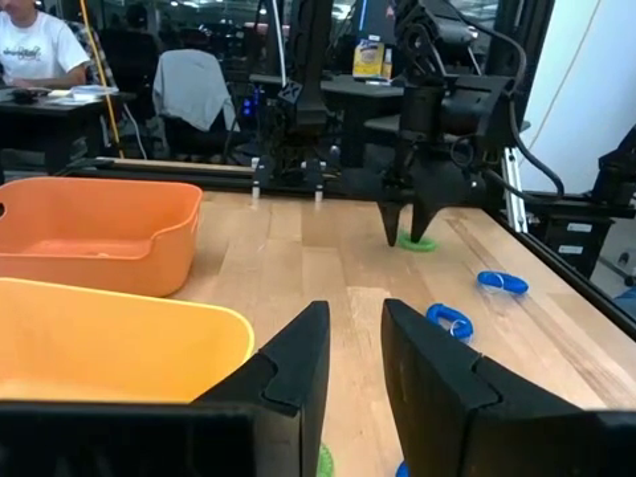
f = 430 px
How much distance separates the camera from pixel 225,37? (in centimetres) About 283 cm
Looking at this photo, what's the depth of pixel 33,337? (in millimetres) About 282 mm
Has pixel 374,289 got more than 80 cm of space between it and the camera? Nope
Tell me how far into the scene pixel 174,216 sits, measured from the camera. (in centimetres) About 51 cm
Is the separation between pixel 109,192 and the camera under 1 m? Yep
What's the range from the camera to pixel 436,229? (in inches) About 26 in
